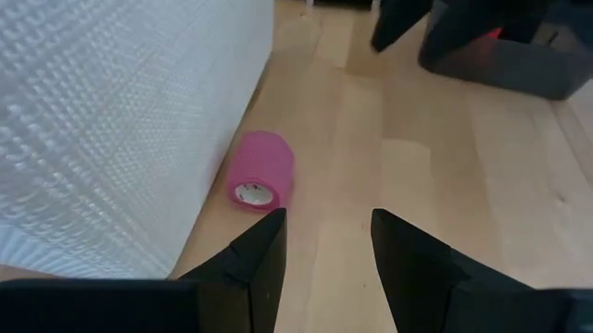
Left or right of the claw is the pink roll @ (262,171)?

Easy: left.

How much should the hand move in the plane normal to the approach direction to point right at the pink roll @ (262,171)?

Shift 0.040 m to the left and 0.027 m down.

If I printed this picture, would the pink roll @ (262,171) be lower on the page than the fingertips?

No.

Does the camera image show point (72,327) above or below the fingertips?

Point (72,327) appears below the fingertips in the camera image.

